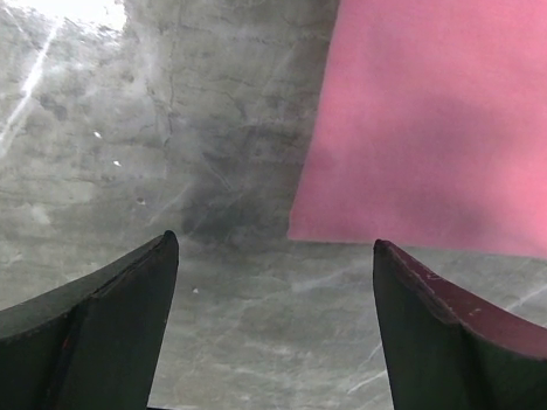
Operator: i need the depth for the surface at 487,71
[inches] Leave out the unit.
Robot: 5.1
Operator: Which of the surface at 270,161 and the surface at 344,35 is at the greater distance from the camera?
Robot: surface at 270,161
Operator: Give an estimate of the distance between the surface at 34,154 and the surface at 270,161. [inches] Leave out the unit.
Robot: 2.9
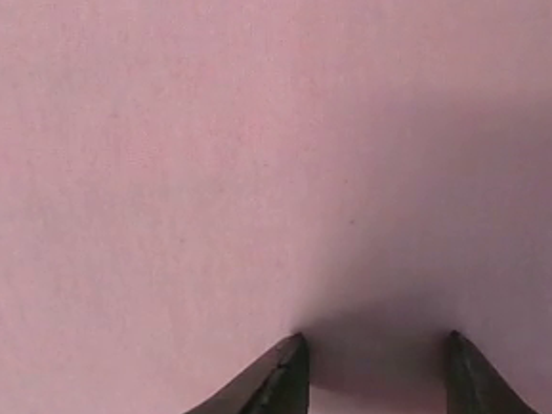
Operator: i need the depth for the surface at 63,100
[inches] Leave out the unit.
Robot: 5.4
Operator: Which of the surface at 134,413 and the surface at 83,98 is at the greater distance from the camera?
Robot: surface at 134,413
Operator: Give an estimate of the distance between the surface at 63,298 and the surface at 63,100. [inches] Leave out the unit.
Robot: 1.6
